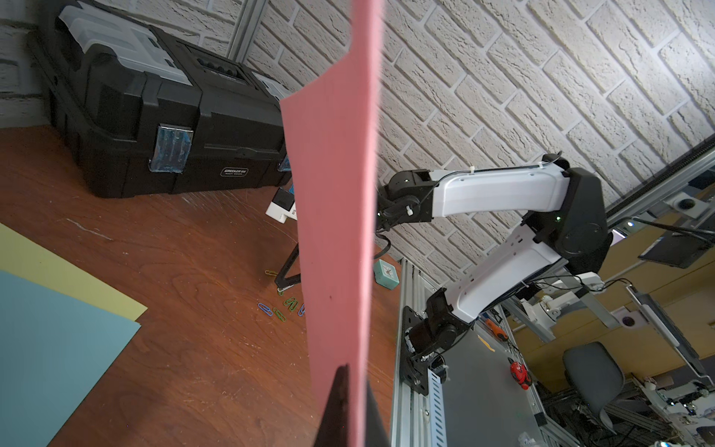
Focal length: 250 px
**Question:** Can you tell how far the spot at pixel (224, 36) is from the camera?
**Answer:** Depth: 24.5 inches.

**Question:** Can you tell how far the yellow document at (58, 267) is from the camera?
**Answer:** Depth: 11.2 inches.

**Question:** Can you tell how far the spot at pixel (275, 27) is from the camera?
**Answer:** Depth: 25.5 inches.

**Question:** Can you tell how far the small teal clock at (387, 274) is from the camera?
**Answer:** Depth: 25.5 inches.

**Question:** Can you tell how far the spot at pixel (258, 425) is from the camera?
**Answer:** Depth: 12.1 inches.

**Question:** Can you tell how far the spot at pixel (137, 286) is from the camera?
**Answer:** Depth: 12.6 inches.

